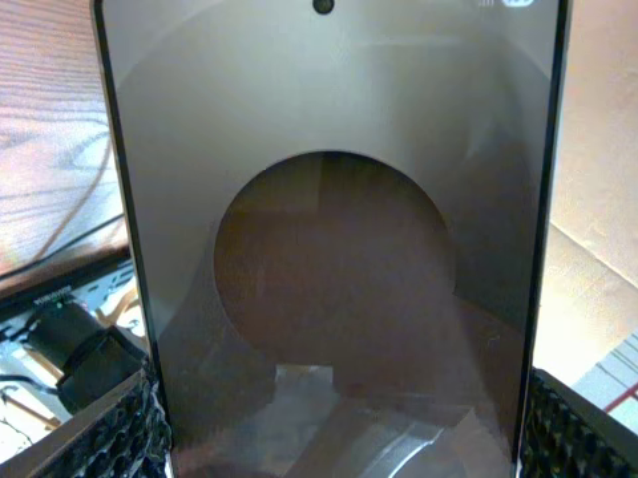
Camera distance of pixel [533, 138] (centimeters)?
7.2 cm
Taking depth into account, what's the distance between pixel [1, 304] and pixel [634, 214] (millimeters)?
935 mm
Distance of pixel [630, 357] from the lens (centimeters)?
215.9 cm
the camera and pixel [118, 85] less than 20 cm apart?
yep
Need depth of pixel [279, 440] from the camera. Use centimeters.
9.6 cm
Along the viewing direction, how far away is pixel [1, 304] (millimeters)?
473 mm
